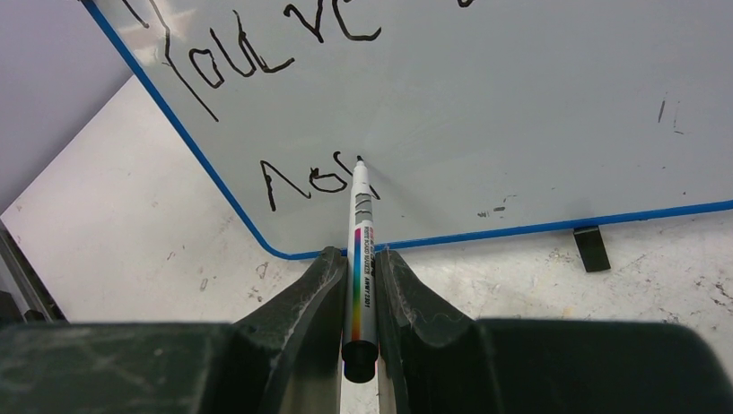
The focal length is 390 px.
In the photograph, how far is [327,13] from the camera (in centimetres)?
17.5

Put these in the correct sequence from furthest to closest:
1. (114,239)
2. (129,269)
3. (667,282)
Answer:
(114,239)
(129,269)
(667,282)

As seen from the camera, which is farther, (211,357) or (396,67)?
(396,67)

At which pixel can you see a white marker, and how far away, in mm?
(362, 228), 157 mm

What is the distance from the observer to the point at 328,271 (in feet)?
0.37

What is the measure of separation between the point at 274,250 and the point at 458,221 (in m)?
0.13

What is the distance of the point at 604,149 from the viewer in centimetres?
18.8

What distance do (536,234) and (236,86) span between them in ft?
0.66

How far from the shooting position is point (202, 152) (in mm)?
236

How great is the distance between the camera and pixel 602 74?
16.8cm

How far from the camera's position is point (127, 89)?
59.8cm

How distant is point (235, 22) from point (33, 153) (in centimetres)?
57.5

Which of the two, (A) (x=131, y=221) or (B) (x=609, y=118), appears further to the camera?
(A) (x=131, y=221)

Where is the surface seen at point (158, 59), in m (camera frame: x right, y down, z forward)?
(-0.108, -0.077, 0.201)

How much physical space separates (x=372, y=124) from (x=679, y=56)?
136mm

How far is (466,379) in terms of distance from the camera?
35mm

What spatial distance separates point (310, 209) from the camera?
25.4cm

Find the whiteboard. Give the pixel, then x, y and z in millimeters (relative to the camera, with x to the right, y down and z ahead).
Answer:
(528, 101), at (77, -50, 185)

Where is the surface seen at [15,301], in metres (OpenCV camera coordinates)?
(-0.386, 0.104, 0.425)
